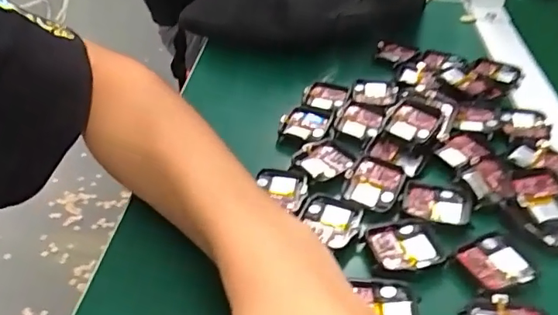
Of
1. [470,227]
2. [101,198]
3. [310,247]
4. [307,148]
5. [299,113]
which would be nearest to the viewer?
[310,247]

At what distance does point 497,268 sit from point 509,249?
0.016m

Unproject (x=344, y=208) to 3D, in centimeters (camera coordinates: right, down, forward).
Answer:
(4.3, 3.3, 33.5)

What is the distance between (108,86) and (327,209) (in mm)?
179

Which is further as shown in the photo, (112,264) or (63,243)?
(63,243)

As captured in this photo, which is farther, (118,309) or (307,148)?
(307,148)

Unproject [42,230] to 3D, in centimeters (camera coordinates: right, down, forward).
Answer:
(-61.4, 19.0, 129.7)

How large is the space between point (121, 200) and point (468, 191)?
1.217 metres

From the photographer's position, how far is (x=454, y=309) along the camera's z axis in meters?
0.285

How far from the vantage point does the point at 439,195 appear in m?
0.350

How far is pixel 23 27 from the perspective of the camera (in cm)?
31.7

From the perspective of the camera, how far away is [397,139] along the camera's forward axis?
38.7cm

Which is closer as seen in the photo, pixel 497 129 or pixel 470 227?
pixel 470 227

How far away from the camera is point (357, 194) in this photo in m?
0.351

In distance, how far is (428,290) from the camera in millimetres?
290

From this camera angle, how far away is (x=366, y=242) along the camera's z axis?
317mm

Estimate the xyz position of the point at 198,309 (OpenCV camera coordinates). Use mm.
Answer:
(-44, 82, 274)

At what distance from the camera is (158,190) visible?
1.018ft

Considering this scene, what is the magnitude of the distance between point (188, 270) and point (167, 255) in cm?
2.0

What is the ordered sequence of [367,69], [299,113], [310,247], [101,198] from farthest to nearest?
1. [101,198]
2. [367,69]
3. [299,113]
4. [310,247]

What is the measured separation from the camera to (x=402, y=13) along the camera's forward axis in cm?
52.3

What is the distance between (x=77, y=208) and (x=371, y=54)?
1.105 meters

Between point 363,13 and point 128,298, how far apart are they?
0.329 meters
